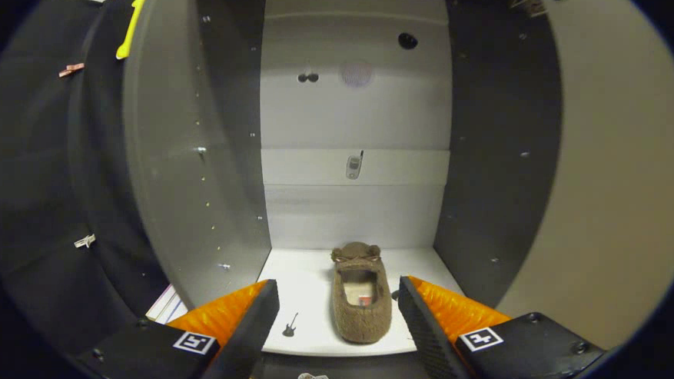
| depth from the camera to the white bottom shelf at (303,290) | 36.0 centimeters |
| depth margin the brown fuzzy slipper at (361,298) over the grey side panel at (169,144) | 16.6 centimeters |
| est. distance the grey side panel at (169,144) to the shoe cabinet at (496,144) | 35.3 centimeters |
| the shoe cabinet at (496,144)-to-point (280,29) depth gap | 6.9 centimeters |
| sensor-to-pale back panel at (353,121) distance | 39.8 centimeters |
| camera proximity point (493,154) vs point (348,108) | Point (493,154) |
